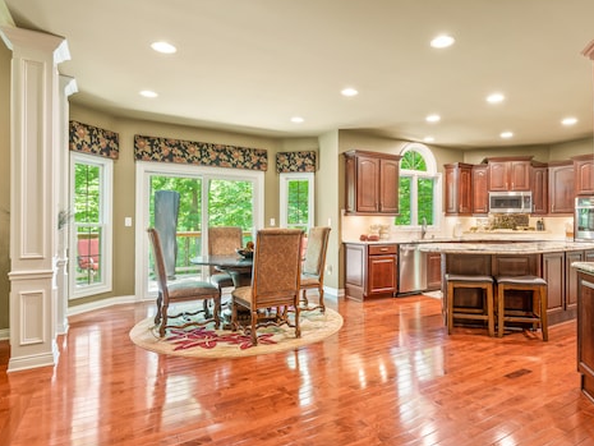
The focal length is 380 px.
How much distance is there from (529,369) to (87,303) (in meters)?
5.00

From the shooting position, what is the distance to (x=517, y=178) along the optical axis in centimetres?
642

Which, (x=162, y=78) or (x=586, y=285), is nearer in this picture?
(x=586, y=285)

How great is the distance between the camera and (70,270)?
16.3ft

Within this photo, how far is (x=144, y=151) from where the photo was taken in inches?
218

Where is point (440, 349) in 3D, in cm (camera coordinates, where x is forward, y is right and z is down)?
(329, 129, 114)

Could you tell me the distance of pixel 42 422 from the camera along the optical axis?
7.65ft

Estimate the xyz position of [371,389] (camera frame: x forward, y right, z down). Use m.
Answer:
(2.56, 0.52, 1.13)

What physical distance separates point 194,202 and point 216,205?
1.05ft

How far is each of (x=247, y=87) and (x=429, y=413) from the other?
11.4 feet

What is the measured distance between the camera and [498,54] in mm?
3050

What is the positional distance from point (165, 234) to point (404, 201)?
4022mm

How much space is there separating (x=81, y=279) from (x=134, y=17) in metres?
3.54

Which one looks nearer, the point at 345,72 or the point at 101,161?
the point at 345,72

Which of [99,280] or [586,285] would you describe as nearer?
[586,285]

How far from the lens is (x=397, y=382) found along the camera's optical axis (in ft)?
8.64

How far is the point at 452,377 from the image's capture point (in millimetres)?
2687

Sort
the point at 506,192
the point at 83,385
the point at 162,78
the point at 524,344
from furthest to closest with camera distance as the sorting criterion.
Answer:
1. the point at 506,192
2. the point at 162,78
3. the point at 524,344
4. the point at 83,385

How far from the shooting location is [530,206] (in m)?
6.40

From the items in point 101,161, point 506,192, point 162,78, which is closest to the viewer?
point 162,78

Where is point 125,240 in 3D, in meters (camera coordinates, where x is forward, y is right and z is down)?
(5.54, -2.33, 0.25)

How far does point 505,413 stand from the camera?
2138mm

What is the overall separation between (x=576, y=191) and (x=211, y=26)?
6.05 metres
